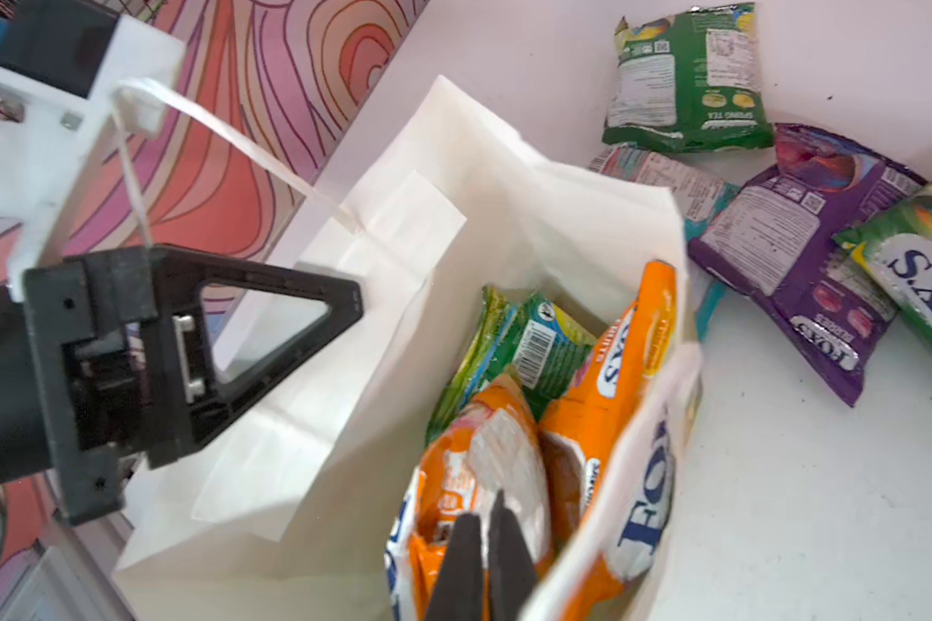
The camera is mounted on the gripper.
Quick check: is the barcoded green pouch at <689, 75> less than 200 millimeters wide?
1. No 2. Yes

2

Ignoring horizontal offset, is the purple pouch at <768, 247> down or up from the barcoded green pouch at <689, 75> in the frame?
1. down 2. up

1

